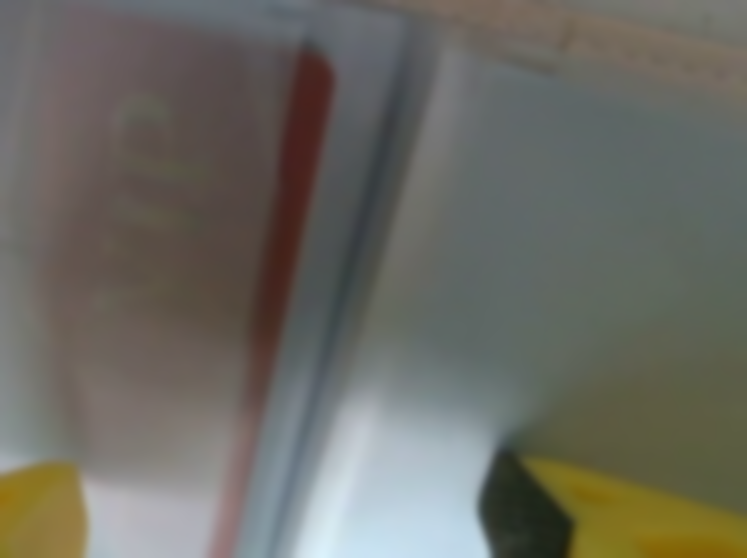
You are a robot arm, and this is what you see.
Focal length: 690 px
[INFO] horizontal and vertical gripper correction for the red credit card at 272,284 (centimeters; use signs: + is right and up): [-0.2, 2.7]
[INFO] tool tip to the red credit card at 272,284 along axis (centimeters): 1.0
